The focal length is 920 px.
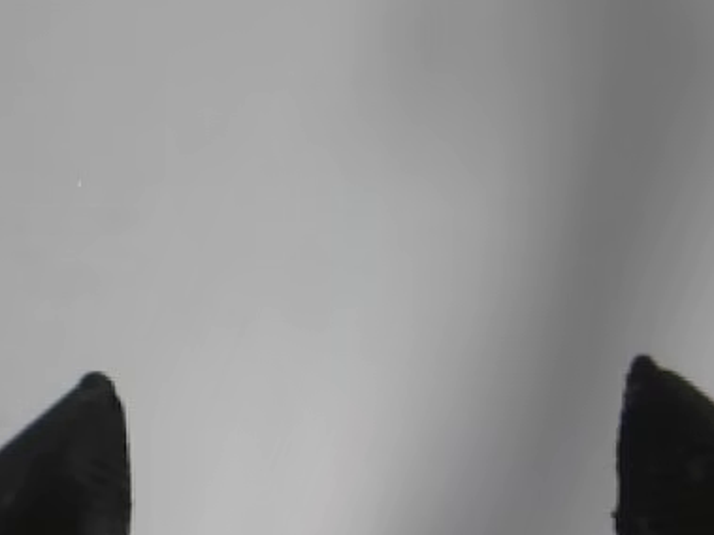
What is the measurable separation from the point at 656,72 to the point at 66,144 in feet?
0.73

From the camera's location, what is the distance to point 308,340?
35.4 centimetres

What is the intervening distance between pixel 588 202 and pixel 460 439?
10.2 cm

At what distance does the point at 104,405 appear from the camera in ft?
0.36

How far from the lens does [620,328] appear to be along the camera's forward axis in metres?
0.34

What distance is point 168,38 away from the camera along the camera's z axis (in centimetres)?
34.9

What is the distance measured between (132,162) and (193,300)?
0.06 m

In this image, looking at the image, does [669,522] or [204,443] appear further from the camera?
[204,443]

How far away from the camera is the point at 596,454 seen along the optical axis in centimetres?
34.9

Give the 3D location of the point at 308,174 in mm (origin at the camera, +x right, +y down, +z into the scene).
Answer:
(-19, -35, 349)

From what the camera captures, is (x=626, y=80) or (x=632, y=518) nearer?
(x=632, y=518)

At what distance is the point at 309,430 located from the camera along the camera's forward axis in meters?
0.36

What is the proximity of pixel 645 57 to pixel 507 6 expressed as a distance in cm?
5.4

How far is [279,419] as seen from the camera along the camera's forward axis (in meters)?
0.36

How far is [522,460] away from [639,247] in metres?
0.09

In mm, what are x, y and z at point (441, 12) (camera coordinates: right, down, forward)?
(31, -95, 339)

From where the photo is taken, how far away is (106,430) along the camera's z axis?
11.2 cm

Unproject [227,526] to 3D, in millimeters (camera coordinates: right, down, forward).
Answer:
(-50, 100, 362)

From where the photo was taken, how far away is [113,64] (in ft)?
1.15

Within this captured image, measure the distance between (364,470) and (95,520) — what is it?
25.4cm

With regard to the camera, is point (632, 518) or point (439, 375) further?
point (439, 375)
